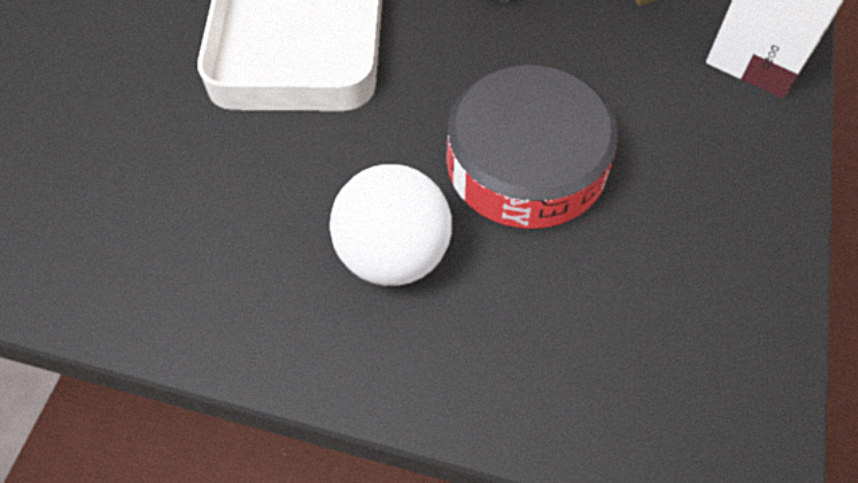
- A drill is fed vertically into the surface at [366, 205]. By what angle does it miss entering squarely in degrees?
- ~22 degrees
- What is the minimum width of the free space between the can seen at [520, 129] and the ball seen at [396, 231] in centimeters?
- ~2 centimeters
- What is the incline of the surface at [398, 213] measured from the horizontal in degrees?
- ~23 degrees
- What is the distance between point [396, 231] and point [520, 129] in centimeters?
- ~9 centimeters
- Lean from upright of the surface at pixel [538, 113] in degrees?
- ~90 degrees
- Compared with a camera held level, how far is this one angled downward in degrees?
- ~60 degrees
